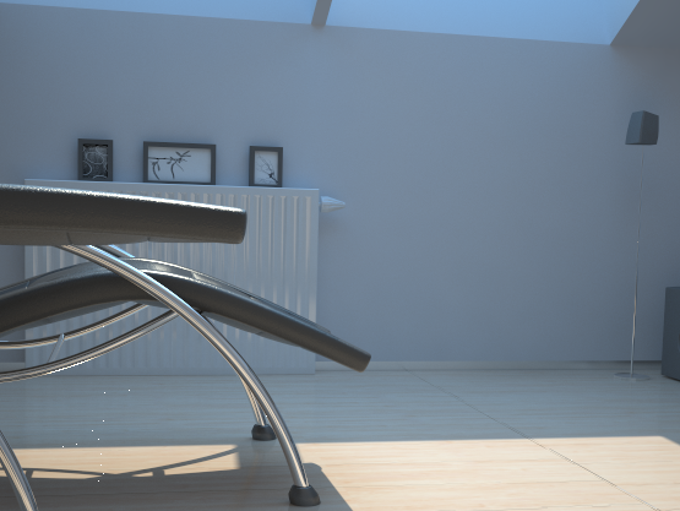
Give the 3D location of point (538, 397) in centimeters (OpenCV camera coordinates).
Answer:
(78, 56, 421)

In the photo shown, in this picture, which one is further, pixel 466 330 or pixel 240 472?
pixel 466 330

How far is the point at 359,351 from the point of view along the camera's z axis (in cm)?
266

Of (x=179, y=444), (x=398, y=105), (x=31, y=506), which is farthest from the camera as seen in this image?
(x=398, y=105)

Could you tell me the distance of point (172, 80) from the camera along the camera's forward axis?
15.3ft

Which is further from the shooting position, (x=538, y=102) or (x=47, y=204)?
(x=538, y=102)

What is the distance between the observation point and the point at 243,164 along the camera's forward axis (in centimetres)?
472

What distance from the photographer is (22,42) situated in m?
4.53

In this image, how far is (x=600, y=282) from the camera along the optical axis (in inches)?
199

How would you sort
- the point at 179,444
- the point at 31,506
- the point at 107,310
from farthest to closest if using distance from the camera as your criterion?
1. the point at 107,310
2. the point at 179,444
3. the point at 31,506

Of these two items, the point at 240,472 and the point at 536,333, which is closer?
the point at 240,472

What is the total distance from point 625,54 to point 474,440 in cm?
243

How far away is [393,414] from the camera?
3.77 meters

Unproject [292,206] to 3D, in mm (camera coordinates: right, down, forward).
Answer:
(-201, -206, 4643)

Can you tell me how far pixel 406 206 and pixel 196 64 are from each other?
109 cm

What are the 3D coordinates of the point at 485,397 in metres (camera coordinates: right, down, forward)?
(0.57, 0.55, 4.18)

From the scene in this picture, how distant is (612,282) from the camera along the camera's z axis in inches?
200

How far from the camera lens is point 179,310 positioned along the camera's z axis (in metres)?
2.48

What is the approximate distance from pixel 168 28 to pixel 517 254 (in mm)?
1825

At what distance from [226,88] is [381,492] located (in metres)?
2.46

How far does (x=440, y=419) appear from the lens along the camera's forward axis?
3691mm

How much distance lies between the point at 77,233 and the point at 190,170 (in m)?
3.00

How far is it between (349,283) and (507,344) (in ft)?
2.63
